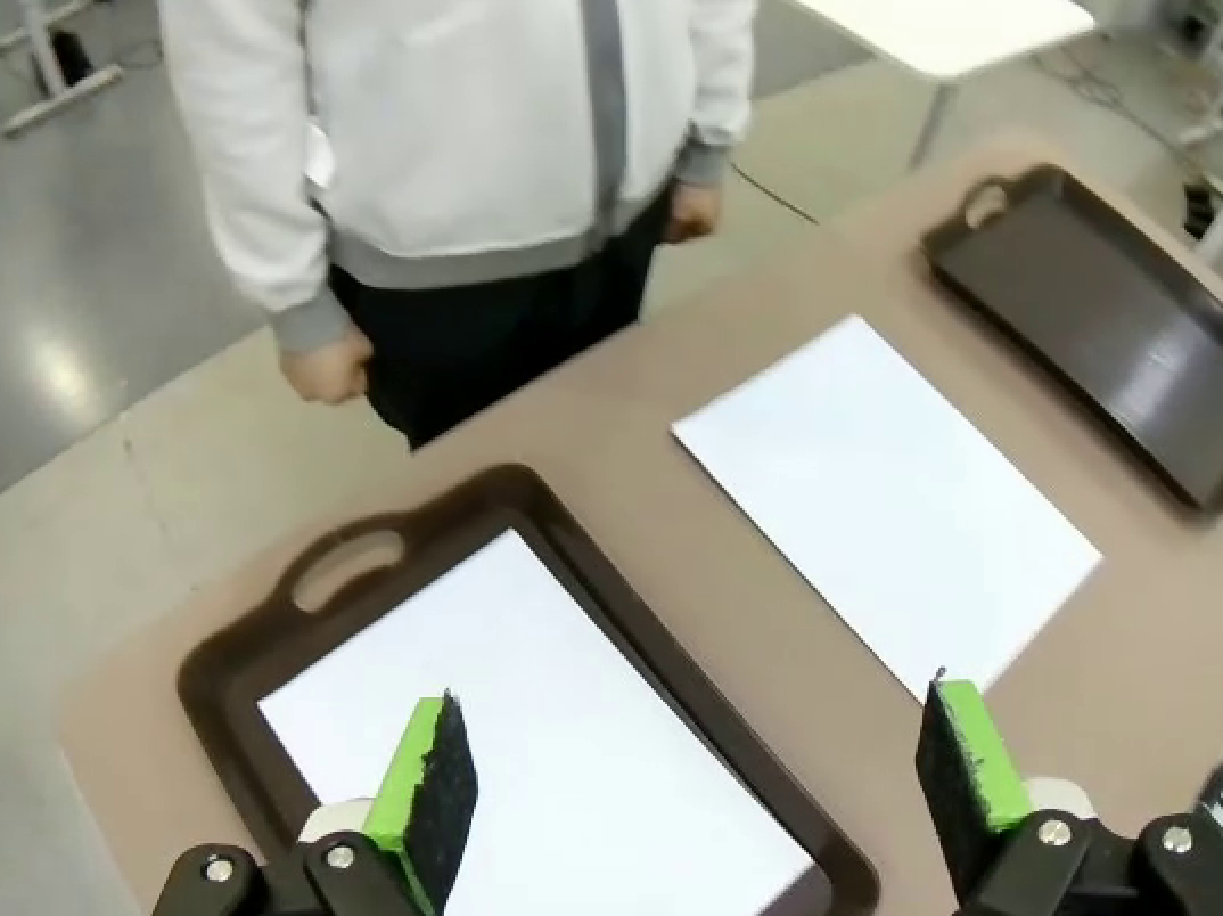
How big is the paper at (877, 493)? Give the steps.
Real size ~ 29.7 cm
Endpoints: (759, 375), (1026, 643)
Size in pixels = sqrt((1026 - 759)**2 + (643 - 375)**2) = 378 px
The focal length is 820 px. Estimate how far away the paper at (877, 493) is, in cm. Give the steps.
Distance = focal length * real size / size in pixels = 820 * 29.7 / 378 = 64.4 cm
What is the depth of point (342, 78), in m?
0.494
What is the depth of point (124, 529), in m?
1.417
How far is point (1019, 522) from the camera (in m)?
0.614
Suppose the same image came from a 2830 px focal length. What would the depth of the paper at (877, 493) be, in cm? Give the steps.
Distance = focal length * real size / size in pixels = 2830 * 29.7 / 378 = 222.4 cm
